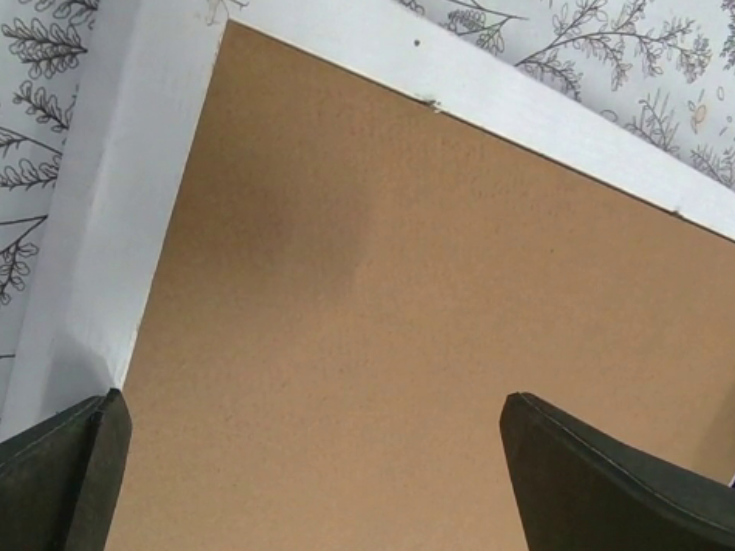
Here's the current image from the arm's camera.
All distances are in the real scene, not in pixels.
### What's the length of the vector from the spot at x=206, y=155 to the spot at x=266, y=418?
7.7 cm

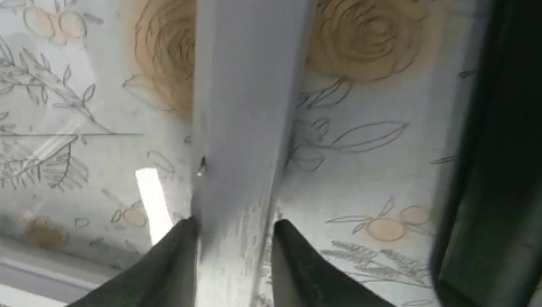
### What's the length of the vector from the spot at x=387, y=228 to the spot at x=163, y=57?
8.6 cm

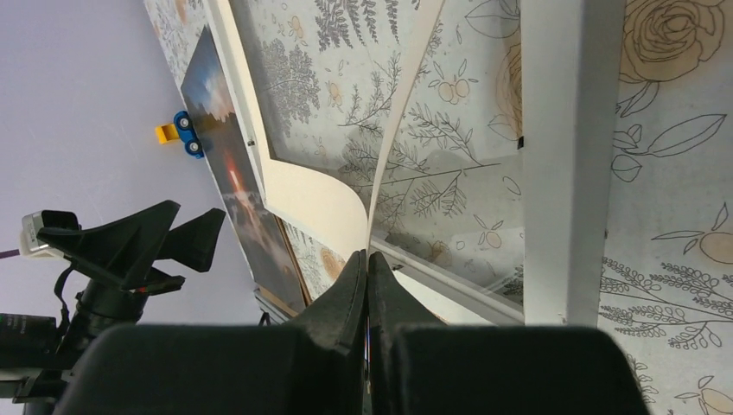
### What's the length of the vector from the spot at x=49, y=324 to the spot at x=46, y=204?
43.6 cm

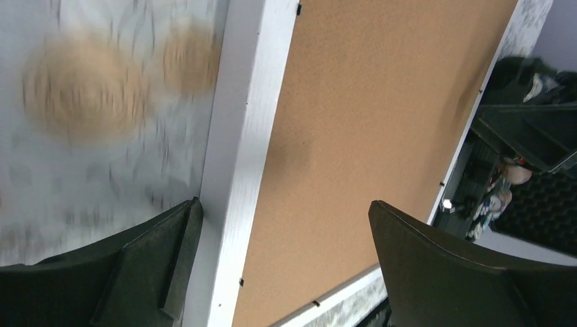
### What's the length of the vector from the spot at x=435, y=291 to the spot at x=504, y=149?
36.3 cm

